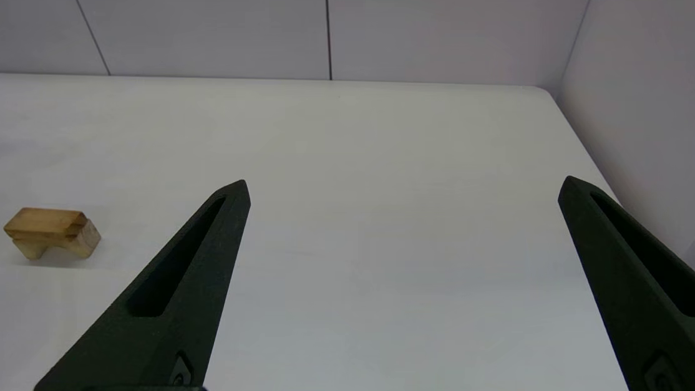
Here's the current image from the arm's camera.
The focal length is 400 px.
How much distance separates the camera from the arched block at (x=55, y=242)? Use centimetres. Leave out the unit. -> 38.4
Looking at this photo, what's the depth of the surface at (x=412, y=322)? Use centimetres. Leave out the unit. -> 33.9
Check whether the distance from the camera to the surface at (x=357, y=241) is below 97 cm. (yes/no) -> Yes
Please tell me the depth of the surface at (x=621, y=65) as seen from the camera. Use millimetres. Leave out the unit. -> 493
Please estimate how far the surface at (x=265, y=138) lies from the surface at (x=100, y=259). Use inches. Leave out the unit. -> 10.0
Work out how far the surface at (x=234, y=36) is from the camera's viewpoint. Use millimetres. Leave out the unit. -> 652
